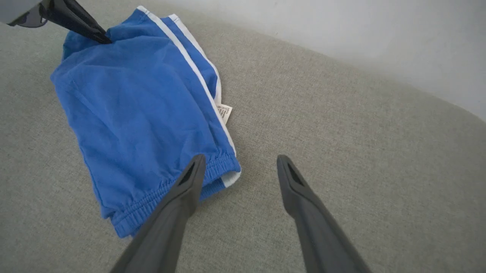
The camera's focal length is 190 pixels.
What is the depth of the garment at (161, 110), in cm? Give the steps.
Actual span ≈ 16.4 cm
Edge pixels: (78, 142), (220, 89)
Span in the image = √((220 − 78)² + (142 − 89)²) = 152 px
Depth = focal length × actual span / span in the image = 190 × 16.4 / 152 = 20.5 cm
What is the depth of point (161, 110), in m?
0.197
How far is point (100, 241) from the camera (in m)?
0.172
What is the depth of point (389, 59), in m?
0.371
